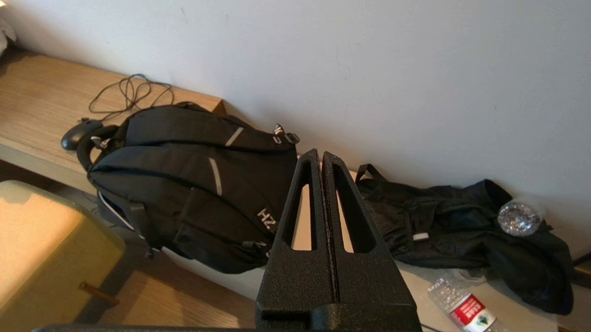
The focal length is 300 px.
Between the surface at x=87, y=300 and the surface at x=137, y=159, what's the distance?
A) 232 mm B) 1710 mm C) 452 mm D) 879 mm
D

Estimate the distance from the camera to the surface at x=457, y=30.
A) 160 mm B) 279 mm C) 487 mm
C

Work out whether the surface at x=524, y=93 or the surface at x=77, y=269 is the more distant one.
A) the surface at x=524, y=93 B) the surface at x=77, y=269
B

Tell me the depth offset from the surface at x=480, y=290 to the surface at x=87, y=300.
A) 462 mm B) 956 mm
A

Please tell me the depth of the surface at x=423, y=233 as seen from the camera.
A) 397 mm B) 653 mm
B

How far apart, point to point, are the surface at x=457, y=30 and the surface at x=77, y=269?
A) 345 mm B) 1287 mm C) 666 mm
B

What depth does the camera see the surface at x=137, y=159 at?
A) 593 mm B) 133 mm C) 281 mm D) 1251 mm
A

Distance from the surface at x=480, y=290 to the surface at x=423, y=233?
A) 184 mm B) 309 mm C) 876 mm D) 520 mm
A

